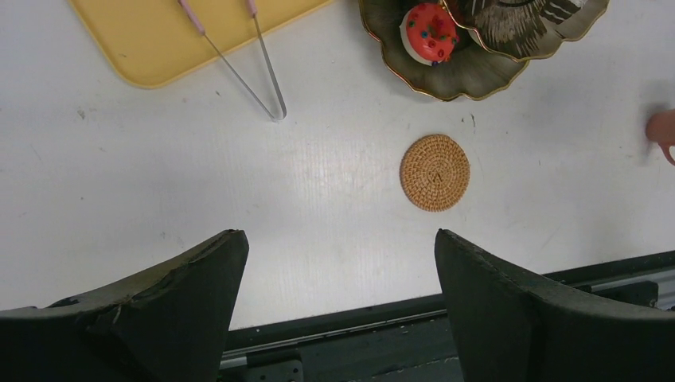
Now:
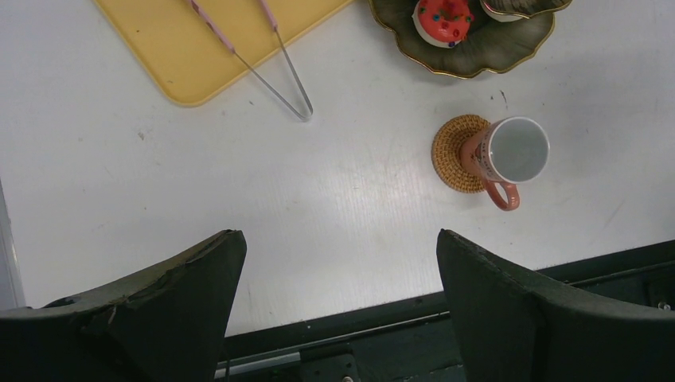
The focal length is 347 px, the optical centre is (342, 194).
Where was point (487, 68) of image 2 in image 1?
[464, 93]
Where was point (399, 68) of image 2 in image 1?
[378, 78]
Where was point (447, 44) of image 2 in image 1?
[430, 63]
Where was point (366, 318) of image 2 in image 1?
[317, 325]
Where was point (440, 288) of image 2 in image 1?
[392, 299]
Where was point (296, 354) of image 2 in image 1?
[243, 359]
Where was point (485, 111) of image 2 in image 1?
[455, 132]
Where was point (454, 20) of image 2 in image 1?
[440, 39]
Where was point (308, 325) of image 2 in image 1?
[257, 329]
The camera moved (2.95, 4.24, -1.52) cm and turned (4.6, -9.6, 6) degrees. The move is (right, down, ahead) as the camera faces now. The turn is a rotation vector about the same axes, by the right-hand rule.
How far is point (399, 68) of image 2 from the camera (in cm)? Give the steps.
In image 1: (378, 78)
Lens distortion: small
With the camera's turn undone = (378, 78) rotated by (-4.6, 9.6, -6) degrees = (426, 99)
Disparity in y = 99 - 68 = 31 px
Pixels from centre = 99 - 194 = -95 px
Depth = (focal length × move down - pixels from centre × move ahead) / disparity = (347 × 4.24 - (-95) × (-1.52)) / 31 = (1471.28 - 144.4) / 31 = 1326.88 / 31 = 42.8 cm
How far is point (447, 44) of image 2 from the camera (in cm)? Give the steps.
In image 1: (430, 63)
Lens distortion: small
With the camera's turn undone = (430, 63) rotated by (-4.6, 9.6, -6) degrees = (478, 76)
Disparity in y = 76 - 44 = 32 px
Pixels from centre = 76 - 194 = -118 px
Depth = (focal length × move down - pixels from centre × move ahead) / disparity = (347 × 4.24 - (-118) × (-1.52)) / 32 = (1471.28 - 179.36) / 32 = 1291.92 / 32 = 40.4 cm
